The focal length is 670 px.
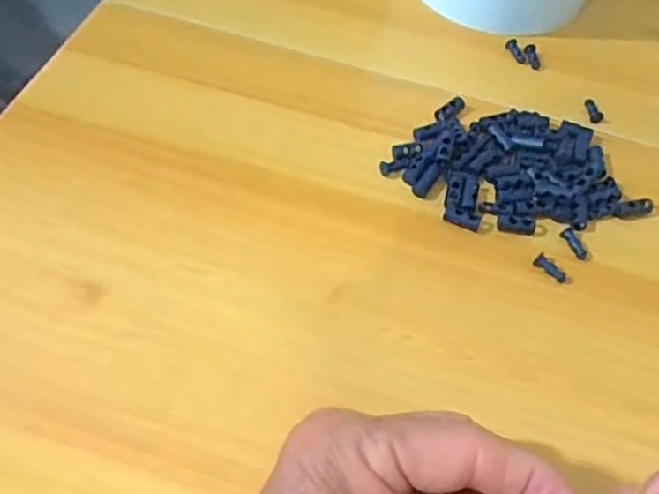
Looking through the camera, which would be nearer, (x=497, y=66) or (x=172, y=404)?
(x=172, y=404)

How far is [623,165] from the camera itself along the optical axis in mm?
349

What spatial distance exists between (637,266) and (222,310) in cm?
19.5

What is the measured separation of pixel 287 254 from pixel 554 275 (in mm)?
124

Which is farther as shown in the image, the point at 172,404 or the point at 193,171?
the point at 193,171

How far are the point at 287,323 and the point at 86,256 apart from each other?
9.6 cm

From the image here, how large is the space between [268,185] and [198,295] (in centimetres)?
6.7

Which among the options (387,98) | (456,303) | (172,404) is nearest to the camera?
(172,404)

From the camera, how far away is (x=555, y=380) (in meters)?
0.28

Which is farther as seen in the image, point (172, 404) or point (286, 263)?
point (286, 263)

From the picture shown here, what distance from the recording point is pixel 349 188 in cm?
33.0

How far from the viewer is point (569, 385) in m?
0.28

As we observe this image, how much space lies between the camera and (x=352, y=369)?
0.915ft

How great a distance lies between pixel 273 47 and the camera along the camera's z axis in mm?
380

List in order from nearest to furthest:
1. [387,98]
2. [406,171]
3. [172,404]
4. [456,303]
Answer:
[172,404] → [456,303] → [406,171] → [387,98]

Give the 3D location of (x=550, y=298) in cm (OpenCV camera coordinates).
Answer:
(10.0, 2.3, 30.1)

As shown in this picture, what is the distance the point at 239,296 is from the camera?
293mm

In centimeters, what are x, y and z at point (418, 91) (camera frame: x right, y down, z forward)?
(5.0, -8.7, 37.5)

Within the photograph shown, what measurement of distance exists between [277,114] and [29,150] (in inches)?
4.87

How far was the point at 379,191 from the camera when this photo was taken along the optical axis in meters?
0.33

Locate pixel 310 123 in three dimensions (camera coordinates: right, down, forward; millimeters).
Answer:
(-10, -66, 360)

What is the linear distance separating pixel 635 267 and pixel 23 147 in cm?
30.0

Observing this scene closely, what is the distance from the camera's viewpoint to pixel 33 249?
0.31 meters
